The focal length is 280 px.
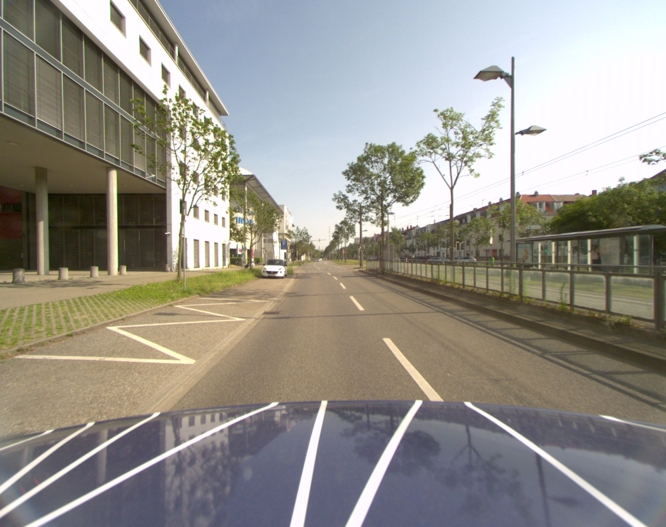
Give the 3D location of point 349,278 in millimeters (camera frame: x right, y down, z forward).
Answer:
(1313, 1152, 22242)

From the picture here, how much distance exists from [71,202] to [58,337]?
27.4 meters

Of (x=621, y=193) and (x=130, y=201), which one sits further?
(x=621, y=193)

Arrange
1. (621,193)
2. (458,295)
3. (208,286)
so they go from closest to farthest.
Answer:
(458,295) → (208,286) → (621,193)

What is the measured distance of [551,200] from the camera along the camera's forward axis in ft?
191

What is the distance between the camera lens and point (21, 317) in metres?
6.45

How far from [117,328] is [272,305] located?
192 inches

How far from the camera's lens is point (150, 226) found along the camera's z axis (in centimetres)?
2472

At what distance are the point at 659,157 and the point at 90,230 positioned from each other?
38.7 metres

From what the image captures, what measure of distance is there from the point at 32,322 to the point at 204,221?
25542 millimetres

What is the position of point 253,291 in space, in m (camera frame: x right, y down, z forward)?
(-4.07, 1.40, 14.06)

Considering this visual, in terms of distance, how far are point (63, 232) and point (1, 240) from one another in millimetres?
5778

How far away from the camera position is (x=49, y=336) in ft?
17.5

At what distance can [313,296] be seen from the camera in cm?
1253

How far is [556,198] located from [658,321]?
230 ft

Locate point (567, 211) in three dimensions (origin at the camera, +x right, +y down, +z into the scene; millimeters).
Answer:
(33191, -7328, 40644)

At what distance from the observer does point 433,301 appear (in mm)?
10155

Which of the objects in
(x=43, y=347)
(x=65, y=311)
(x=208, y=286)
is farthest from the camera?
(x=208, y=286)

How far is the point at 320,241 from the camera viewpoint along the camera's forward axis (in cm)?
6701

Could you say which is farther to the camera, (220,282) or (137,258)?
(137,258)

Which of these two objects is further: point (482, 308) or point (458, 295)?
point (458, 295)

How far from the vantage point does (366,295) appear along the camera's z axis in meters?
12.3

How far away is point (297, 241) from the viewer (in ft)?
206
